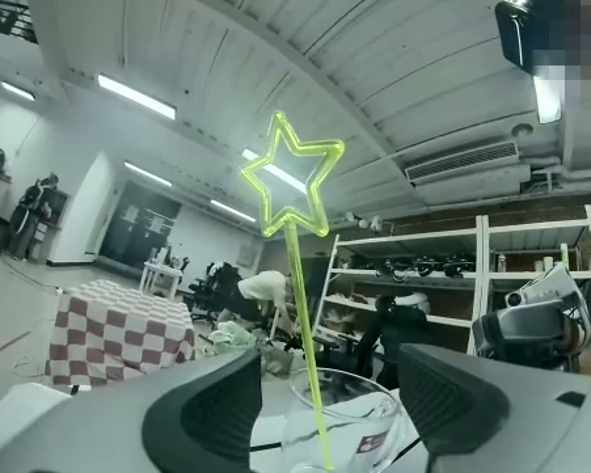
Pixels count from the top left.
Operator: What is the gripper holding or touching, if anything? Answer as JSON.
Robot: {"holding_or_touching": null}
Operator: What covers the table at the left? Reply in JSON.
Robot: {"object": "checkered cloth"}
Operator: i need the depth for the yellow-green star stick at pixel (291, 180)
Answer in m.
Robot: From where the picture was taken, the yellow-green star stick at pixel (291, 180) is about 3.03 meters away.
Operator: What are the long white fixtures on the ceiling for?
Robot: Lighting the room
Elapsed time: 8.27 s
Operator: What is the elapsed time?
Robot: 8.27 s
